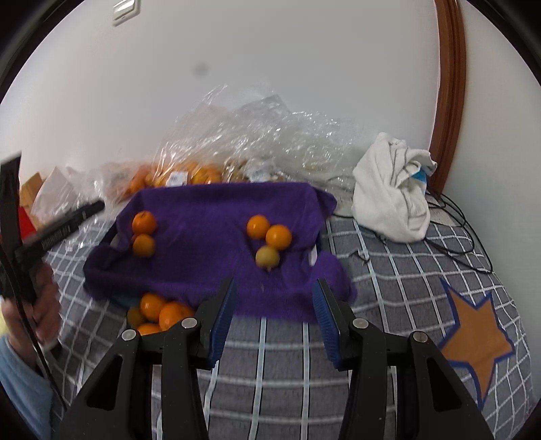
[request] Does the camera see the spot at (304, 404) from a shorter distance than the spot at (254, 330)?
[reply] Yes
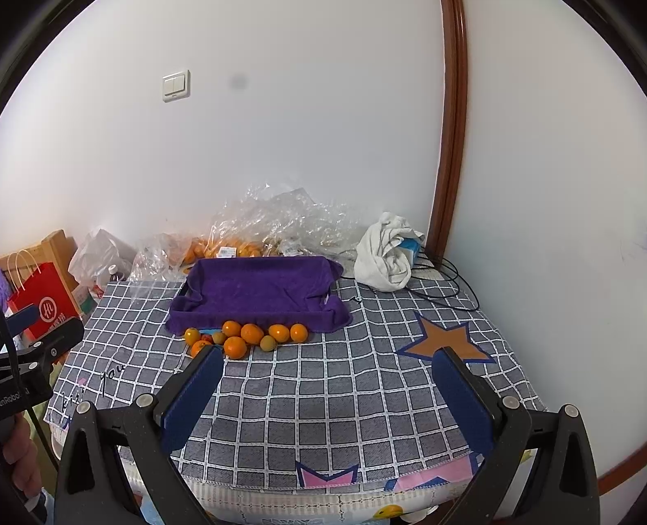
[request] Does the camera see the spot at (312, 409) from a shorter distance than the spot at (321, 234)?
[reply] Yes
